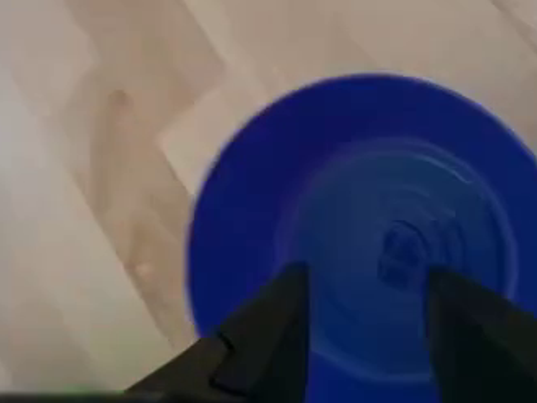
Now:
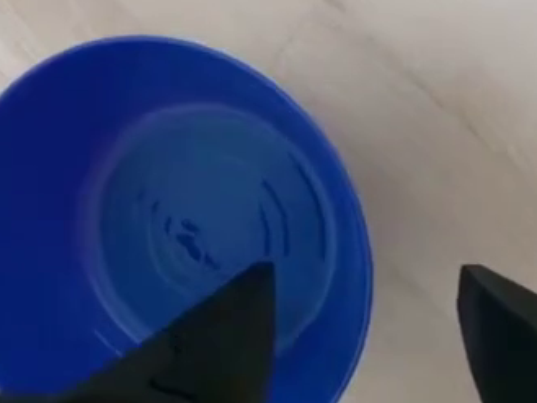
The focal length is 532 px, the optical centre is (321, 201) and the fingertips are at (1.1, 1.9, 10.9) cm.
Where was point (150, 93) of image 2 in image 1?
[389, 124]
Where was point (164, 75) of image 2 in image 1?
[411, 111]
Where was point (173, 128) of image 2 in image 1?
[385, 156]
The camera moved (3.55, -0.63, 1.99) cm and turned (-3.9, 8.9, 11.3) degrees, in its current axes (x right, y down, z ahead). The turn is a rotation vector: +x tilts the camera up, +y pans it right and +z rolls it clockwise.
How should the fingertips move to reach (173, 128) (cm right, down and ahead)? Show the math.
Match in image 1: (385, 156)
Lens distortion: small
Without the rotation = (385, 156) rotated by (3.9, -8.9, -11.3) degrees = (289, 116)
Disparity in x = 289 - 173 = 116 px
Pixels from centre = 289 - 321 = -32 px
Depth = (focal length * move right - pixels from centre * move ahead) / disparity = (532 * 3.55 - (-32) * 1.99) / 116 = (1888.6 - (-63.68)) / 116 = 1952.28 / 116 = 16.8 cm
Right of the camera = (x - centre x) * depth / focal length = (173 - 321) * 16.8 / 532 = -4.7 cm
Down from the camera = (y - centre y) * depth / focal length = (128 - 201) * 16.8 / 532 = -2.3 cm
From the fingertips = (right, down, depth) - fingertips = (-4.7, -2.3, 16.8) - (1.1, 1.9, 10.9) = (-5.8, -4.2, 5.9) cm
If I closed now, would that point be between the fingertips? no
